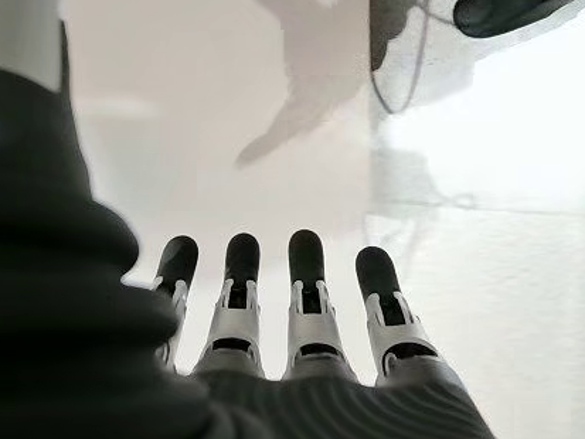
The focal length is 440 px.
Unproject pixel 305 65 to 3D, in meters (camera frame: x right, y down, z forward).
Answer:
(0.011, -0.124, 0.346)

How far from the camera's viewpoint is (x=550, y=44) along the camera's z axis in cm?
51.1

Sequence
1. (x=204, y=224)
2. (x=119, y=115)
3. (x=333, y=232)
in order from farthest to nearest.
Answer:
(x=333, y=232) > (x=204, y=224) > (x=119, y=115)

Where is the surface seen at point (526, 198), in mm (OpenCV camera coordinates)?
(284, -29, 579)

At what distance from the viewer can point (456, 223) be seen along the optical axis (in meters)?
0.616

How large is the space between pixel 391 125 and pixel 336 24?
0.215m

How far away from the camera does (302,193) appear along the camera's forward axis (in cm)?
36.6

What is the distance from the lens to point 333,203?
1.511ft

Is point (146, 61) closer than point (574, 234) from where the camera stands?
Yes

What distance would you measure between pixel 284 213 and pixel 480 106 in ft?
1.158

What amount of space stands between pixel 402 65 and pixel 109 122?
485 millimetres

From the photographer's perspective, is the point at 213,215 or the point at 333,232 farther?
the point at 333,232

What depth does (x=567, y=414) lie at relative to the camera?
61.5 cm

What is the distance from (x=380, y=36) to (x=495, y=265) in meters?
0.332

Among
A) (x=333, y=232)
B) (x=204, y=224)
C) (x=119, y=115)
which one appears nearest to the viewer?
(x=119, y=115)

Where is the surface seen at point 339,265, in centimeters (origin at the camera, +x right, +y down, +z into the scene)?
(5.0, 4.9, 50.1)

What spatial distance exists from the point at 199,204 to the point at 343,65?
0.286m

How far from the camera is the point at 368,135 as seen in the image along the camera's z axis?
59.7 centimetres

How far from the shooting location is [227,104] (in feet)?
0.779

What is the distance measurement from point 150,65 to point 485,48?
1.564ft

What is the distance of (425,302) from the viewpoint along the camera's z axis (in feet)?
2.162

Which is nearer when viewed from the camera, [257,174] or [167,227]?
[167,227]

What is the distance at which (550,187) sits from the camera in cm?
56.4
